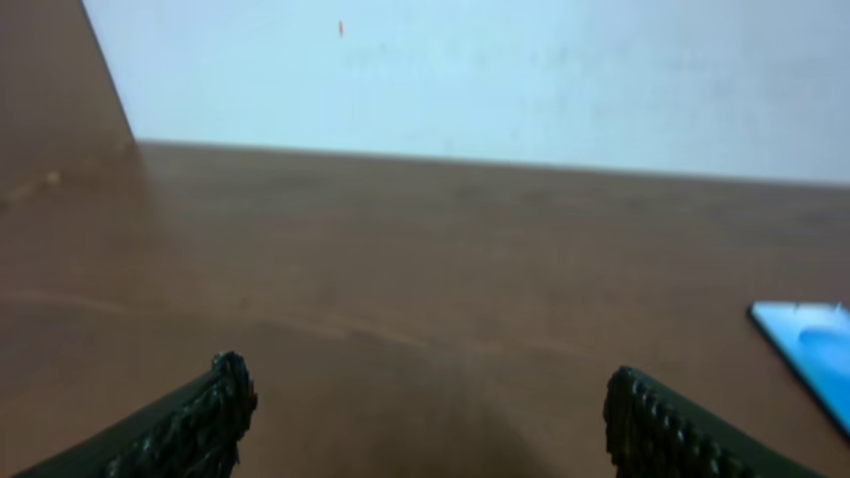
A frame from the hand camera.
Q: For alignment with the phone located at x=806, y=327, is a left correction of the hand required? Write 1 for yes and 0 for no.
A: 0
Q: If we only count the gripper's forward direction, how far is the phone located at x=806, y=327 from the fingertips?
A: Around 191 millimeters forward.
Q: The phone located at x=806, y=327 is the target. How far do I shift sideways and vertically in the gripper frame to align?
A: Go 286 millimeters right and 129 millimeters down.
